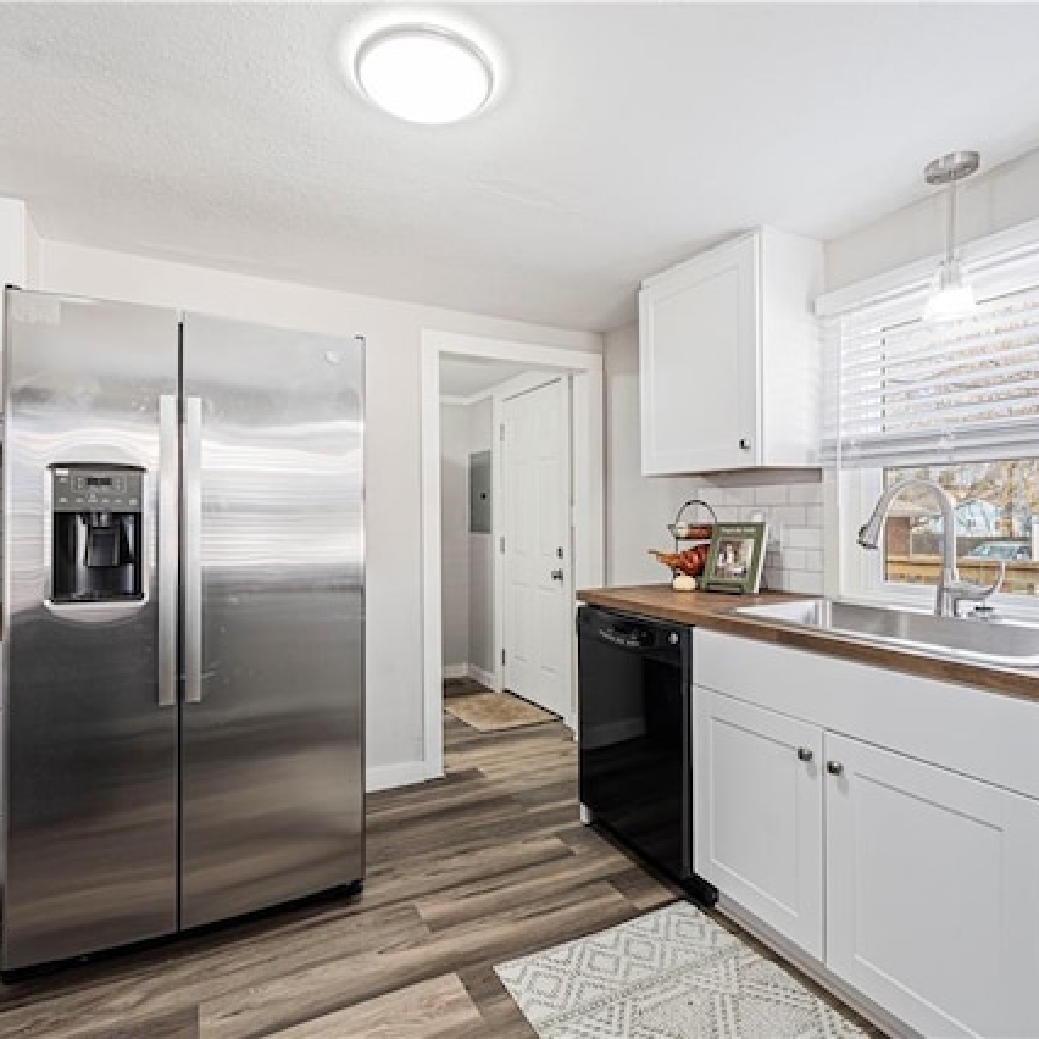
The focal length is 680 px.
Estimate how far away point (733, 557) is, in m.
2.666
